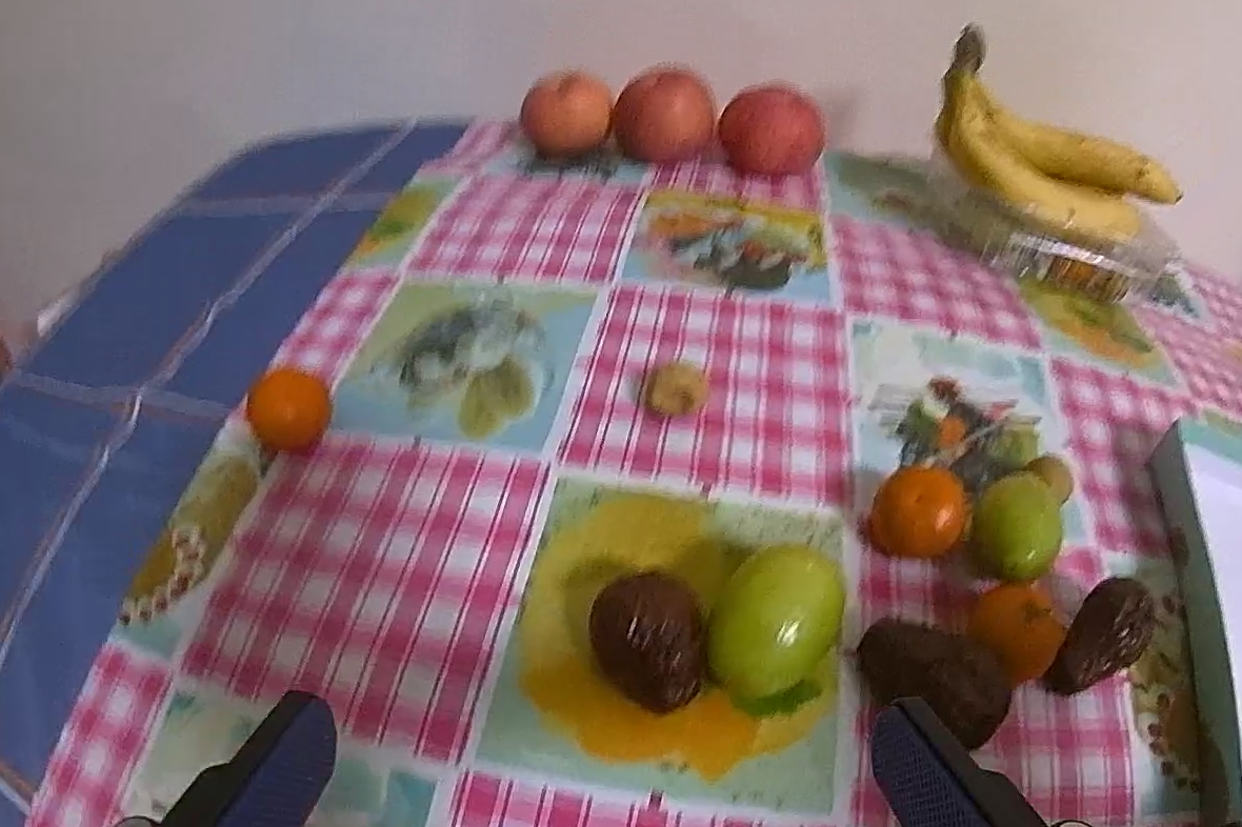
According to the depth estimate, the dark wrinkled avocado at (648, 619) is 187 mm from the camera.
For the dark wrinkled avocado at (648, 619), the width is 34 mm.
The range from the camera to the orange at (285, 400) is 250 mm.
